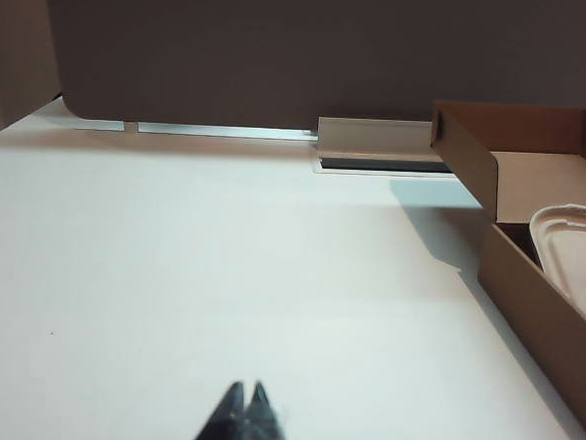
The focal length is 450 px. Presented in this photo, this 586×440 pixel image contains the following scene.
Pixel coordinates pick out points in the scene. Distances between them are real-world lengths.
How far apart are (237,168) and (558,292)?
1.492 feet

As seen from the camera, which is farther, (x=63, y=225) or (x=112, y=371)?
(x=63, y=225)

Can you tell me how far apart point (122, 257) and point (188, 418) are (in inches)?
7.99

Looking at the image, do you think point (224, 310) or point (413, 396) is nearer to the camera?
point (413, 396)

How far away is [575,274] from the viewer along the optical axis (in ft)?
1.232

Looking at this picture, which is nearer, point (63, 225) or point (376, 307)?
point (376, 307)

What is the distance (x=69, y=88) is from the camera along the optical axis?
2.505 ft

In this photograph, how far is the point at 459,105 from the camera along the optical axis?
22.71 inches

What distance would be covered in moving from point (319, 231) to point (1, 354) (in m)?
0.310

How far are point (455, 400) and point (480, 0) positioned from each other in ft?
2.003

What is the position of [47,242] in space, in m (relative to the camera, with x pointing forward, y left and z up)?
(0.453, 0.244, -0.023)

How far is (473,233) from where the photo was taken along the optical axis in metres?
0.522

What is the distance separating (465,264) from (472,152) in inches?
4.52

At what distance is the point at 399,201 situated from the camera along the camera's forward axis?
23.39 inches

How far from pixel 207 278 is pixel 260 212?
14.7 centimetres

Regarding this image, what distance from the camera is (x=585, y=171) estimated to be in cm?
54.4

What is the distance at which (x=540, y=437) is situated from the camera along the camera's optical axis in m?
0.284

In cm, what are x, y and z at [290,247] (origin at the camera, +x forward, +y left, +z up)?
(47.0, 0.3, -2.9)

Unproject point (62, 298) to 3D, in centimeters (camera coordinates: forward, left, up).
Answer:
(37.7, 19.1, -6.5)

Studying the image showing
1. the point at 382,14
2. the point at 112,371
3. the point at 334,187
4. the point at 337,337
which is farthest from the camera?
the point at 382,14

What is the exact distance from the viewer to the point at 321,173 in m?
0.666

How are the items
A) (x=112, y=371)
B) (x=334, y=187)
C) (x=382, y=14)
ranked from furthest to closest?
(x=382, y=14), (x=334, y=187), (x=112, y=371)

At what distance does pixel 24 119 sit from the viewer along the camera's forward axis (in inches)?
31.86
